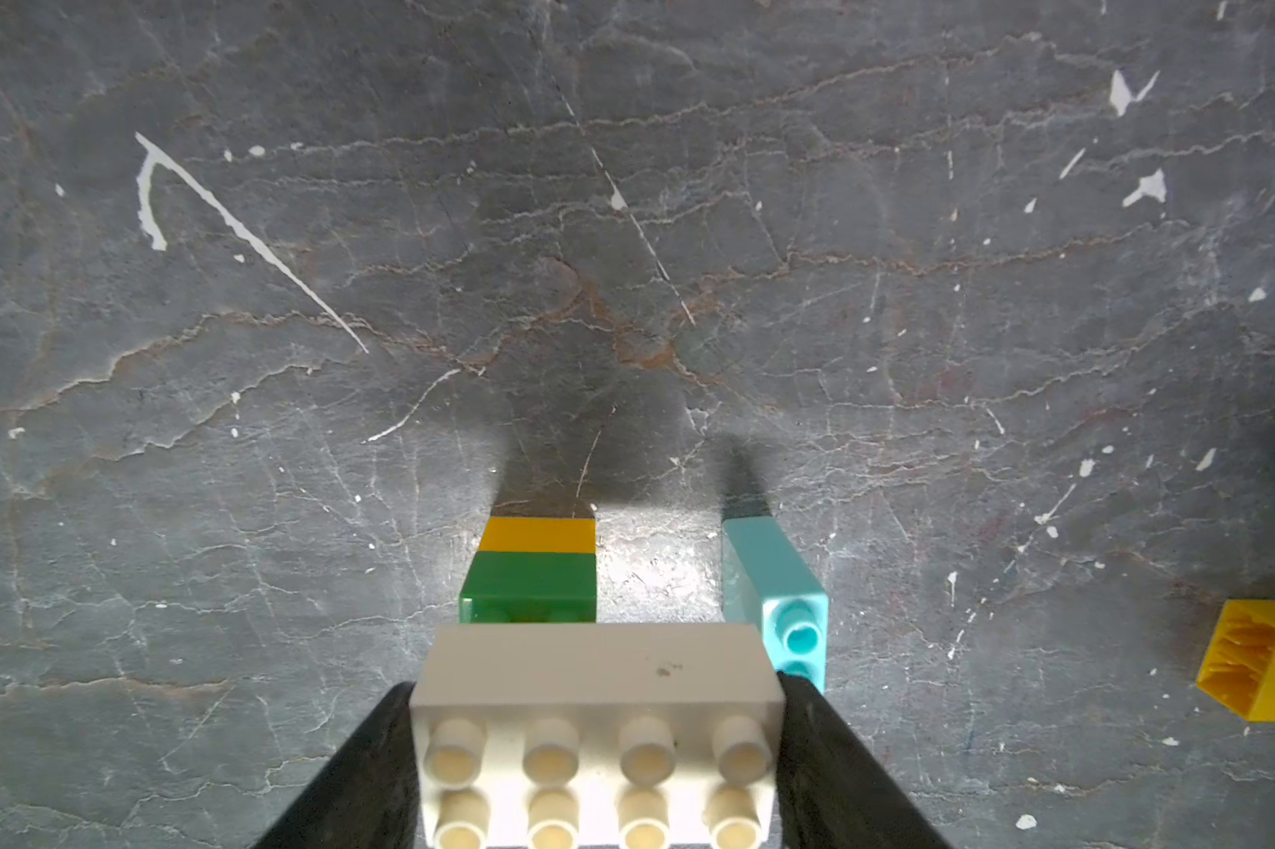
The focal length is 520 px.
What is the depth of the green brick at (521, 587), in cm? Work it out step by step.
True size ≈ 3.1 cm
Edge pixels: (462, 587), (595, 587)
Size in pixels = 595 - 462 = 133 px
Depth = focal length × true size / size in pixels = 520 × 3.1 / 133 = 12.1 cm
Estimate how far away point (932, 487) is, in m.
0.154
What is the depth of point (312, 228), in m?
0.132
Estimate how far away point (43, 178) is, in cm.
12.7
